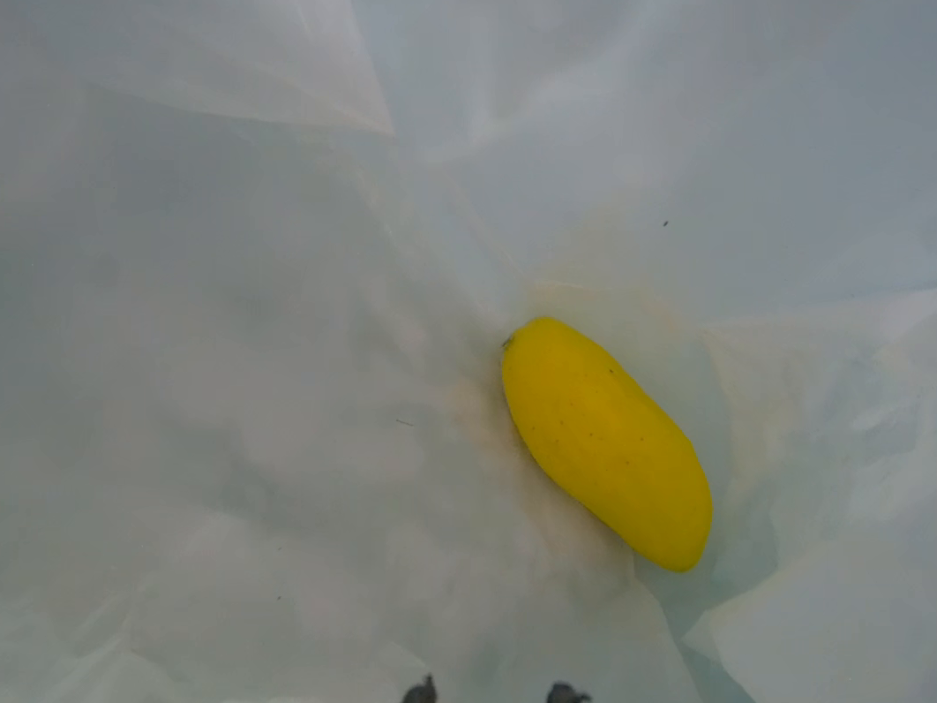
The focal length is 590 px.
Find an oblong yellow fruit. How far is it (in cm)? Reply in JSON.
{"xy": [603, 439], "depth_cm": 24.4}
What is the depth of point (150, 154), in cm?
22.5
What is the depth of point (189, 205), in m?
0.227
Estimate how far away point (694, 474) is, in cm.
26.1
